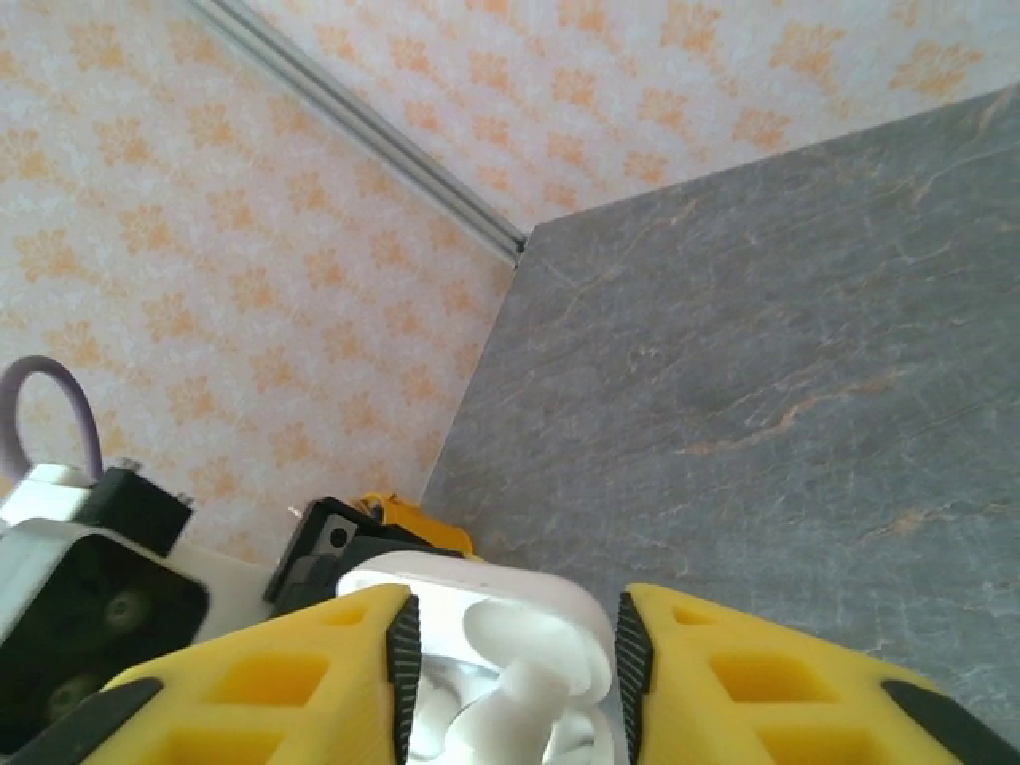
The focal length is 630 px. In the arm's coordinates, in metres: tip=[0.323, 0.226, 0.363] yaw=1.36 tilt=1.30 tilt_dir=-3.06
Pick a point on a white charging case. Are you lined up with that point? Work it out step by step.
White charging case: at (490, 617)
Where the gripper would land if lowered straight down: (586, 636)
Offset right in the picture ~ -0.019 m
Offset up in the picture ~ 0.007 m
Picture right, in the arm's axes = (cos(yaw), sin(yaw)) = (cos(1.36), sin(1.36)) = (0.209, 0.978)
Picture up, in the arm's axes = (-sin(yaw), cos(yaw)) = (-0.978, 0.209)
Move = offset right * picture right + offset up * picture up = -0.019 * (0.209, 0.978) + 0.007 * (-0.978, 0.209) = (-0.011, -0.017) m
Goal = tip + move = (0.323, 0.226) + (-0.011, -0.017) = (0.312, 0.209) m
Length of the move = sqrt((-0.011)**2 + (-0.017)**2) = 0.02025 m
Lined up (within 0.02 m)? 0.02025 >= 0.02, so no
